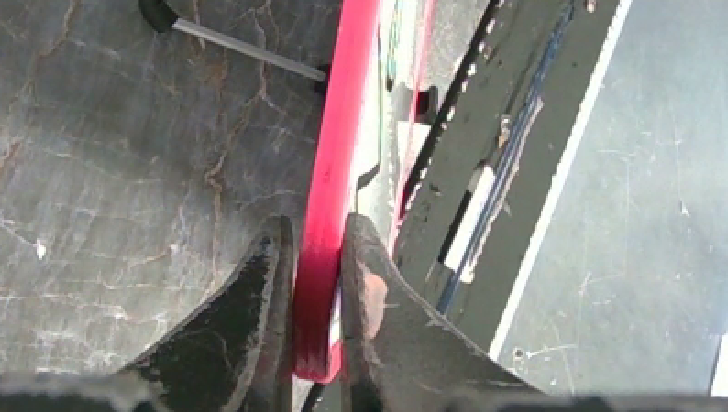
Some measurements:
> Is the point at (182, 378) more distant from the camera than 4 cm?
Yes.
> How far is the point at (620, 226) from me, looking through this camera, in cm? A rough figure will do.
62 cm.
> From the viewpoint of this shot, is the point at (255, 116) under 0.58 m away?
Yes.
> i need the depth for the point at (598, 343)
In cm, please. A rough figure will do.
61 cm.
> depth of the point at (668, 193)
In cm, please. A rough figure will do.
67 cm.
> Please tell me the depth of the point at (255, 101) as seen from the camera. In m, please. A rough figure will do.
0.36 m.
